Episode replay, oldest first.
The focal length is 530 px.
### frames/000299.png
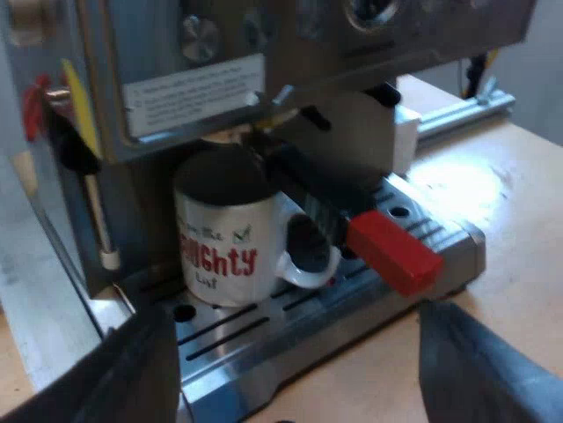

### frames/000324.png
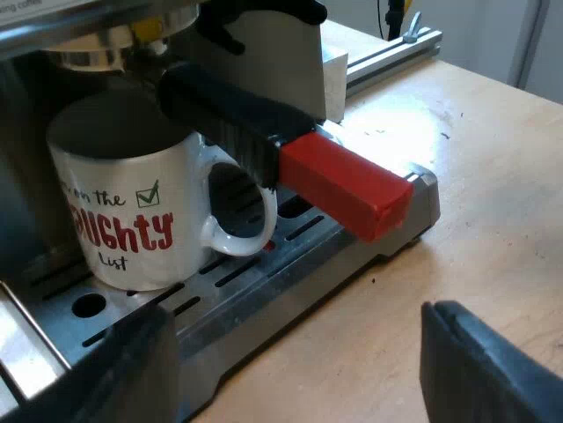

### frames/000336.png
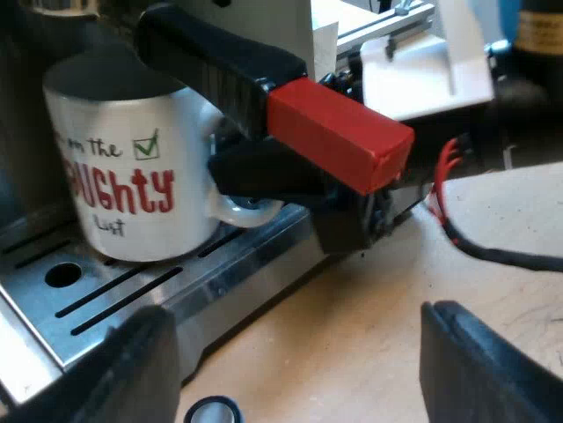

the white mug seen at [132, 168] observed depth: 26.2 cm.
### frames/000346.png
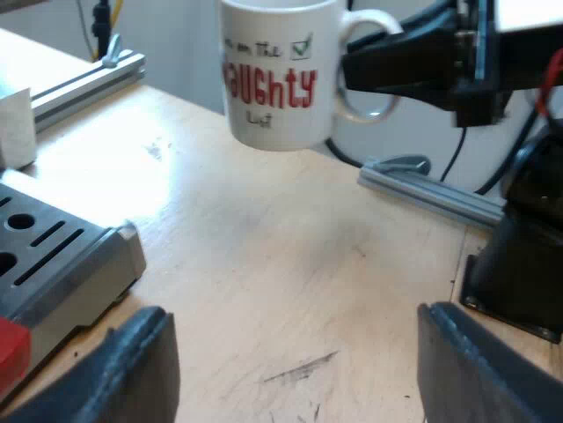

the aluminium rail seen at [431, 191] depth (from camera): 61.1 cm.
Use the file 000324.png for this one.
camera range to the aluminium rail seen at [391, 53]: 67.0 cm.
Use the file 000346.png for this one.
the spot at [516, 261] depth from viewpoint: 45.3 cm.
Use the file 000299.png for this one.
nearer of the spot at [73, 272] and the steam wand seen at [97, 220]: The steam wand seen at [97, 220].
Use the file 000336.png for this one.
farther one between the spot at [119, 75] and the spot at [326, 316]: The spot at [326, 316].
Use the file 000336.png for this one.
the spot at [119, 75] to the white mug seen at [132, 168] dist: 4.8 cm.
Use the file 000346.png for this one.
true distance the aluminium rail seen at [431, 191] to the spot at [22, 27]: 124.9 cm.
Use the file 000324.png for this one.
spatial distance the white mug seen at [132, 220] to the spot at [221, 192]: 12.2 cm.
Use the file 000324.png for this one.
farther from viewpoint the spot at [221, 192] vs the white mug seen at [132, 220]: The spot at [221, 192].
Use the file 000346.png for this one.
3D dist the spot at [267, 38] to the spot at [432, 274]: 30.2 cm.
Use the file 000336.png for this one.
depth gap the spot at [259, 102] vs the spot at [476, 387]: 8.4 cm.
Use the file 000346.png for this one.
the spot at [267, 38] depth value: 30.9 cm.
